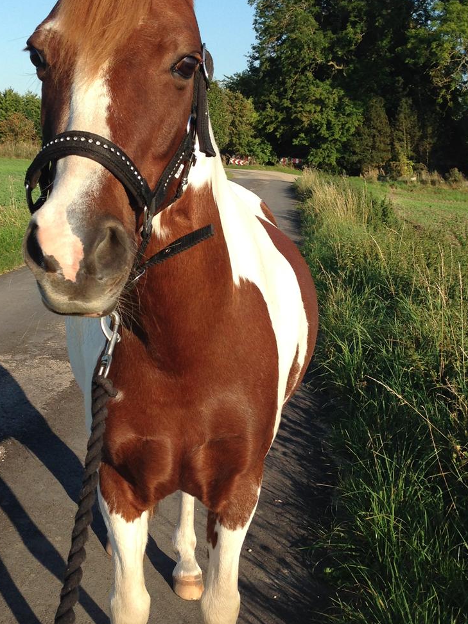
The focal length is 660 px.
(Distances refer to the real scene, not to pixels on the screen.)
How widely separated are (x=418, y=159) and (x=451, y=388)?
167 feet

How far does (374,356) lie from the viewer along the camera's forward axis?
5878 millimetres

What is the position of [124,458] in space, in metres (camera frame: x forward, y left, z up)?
(2.24, 0.37, -0.50)

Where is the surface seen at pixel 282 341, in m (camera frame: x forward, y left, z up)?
(2.77, -0.20, -0.12)

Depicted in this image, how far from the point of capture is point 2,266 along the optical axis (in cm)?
1126

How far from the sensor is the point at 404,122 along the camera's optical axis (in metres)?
50.5

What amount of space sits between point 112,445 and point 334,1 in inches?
2305

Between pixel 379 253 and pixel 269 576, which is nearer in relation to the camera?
pixel 269 576

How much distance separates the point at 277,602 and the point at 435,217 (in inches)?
642

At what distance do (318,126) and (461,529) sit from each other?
52.0 metres

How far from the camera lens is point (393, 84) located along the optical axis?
5312 cm

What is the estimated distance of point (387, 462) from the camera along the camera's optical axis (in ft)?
12.6

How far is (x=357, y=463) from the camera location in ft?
14.4

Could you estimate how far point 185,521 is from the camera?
3.53 meters

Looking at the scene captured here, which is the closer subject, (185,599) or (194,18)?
(194,18)

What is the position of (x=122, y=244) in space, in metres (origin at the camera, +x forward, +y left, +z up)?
(1.56, 0.27, 0.16)

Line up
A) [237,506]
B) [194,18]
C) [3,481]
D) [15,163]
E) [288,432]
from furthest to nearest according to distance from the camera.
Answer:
[15,163]
[288,432]
[3,481]
[237,506]
[194,18]

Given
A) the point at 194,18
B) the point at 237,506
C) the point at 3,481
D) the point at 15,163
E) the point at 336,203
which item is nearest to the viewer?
the point at 194,18

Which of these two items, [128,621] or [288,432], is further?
[288,432]

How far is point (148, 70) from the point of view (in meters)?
1.72

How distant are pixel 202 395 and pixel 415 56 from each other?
174ft

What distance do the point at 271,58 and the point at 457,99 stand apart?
14.9m

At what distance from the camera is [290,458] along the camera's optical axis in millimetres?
5039
